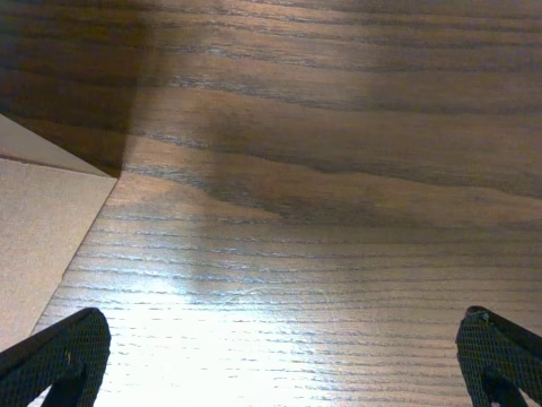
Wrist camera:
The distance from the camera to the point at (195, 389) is 14.9 cm.
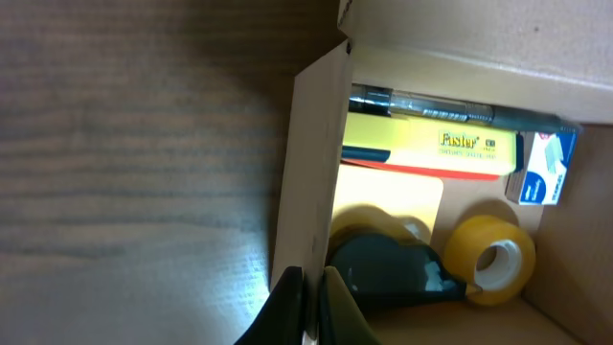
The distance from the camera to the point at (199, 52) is 15.7 cm.
